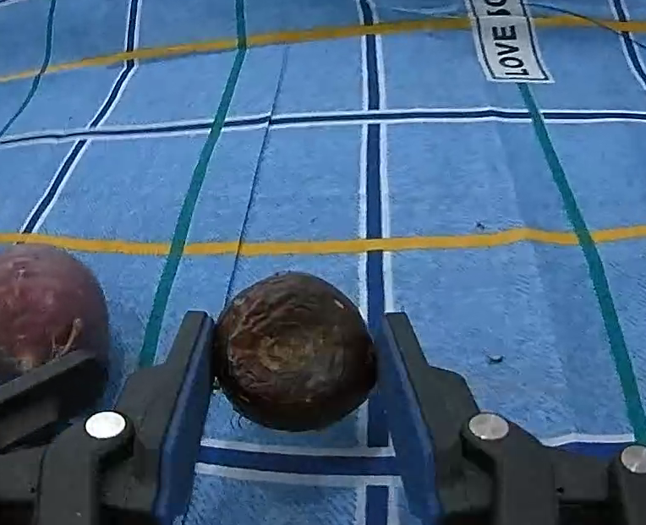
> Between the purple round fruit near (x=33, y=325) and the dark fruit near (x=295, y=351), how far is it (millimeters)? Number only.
78
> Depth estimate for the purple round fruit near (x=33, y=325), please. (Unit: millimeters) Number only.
132
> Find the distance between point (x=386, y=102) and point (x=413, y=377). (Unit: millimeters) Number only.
172
